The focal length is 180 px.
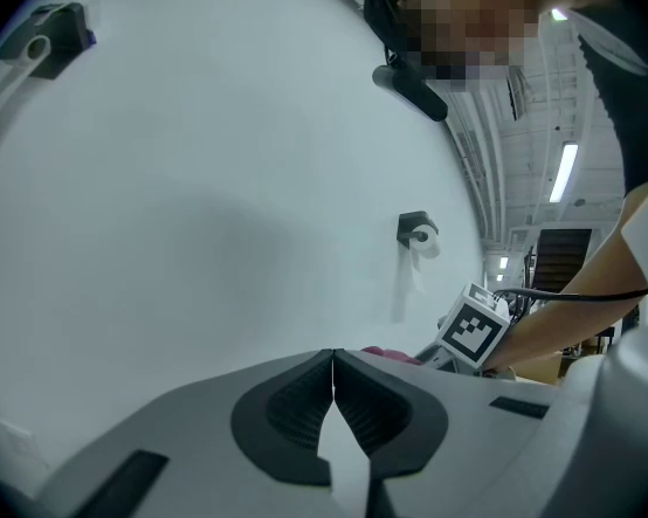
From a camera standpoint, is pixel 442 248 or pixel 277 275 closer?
pixel 277 275

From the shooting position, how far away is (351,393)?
3.12 inches

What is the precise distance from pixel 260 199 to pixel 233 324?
0.216m

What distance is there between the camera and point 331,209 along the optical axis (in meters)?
0.395

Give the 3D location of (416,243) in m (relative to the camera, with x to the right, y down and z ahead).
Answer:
(0.303, -0.051, 0.536)

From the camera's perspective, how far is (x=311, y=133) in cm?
36.0

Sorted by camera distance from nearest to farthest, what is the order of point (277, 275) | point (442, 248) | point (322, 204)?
point (277, 275) → point (322, 204) → point (442, 248)

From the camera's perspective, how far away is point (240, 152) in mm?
267

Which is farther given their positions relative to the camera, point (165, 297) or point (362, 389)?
point (165, 297)

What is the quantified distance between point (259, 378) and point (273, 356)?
0.903ft

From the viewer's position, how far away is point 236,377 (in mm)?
67

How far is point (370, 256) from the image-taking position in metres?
0.481

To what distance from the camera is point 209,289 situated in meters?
0.242

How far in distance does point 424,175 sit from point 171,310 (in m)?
1.064

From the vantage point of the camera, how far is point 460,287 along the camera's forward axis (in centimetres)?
134.4

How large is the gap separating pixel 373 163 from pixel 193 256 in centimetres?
53.5

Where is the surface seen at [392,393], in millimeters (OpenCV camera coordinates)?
(26, 53, 56)

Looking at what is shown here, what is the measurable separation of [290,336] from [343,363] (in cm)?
26.6

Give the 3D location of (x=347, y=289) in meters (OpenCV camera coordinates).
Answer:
(0.058, 0.074, 0.424)

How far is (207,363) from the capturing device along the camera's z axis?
22.9 cm

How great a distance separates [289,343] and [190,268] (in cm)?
22.2

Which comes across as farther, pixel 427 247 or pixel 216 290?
pixel 427 247

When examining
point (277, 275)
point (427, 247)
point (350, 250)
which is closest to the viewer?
point (277, 275)
